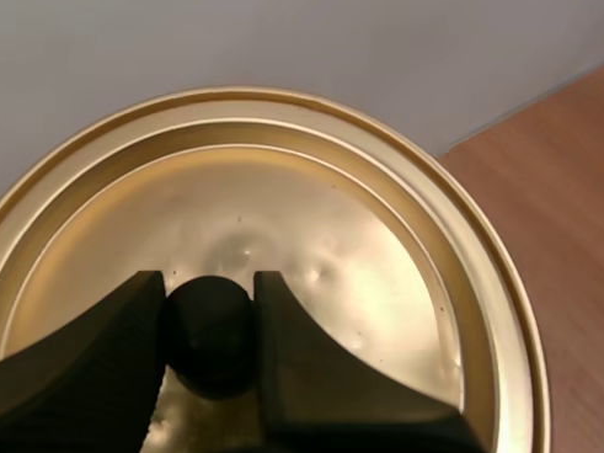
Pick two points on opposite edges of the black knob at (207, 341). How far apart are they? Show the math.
Physical size ≈ 2.9 cm
Edge pixels: (204, 276), (210, 398)
Apparent size = sqrt((210 - 204)^2 + (398 - 276)^2) = 122 px
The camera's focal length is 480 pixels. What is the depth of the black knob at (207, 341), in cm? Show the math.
Depth = focal length * physical size / apparent size = 480 * 2.9 / 122 = 11.4 cm
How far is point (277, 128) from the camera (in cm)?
15.7
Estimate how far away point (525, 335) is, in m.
0.127
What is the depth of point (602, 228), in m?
0.392
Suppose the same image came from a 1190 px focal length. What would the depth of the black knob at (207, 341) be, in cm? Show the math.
Depth = focal length * physical size / apparent size = 1190 * 2.9 / 122 = 28.3 cm
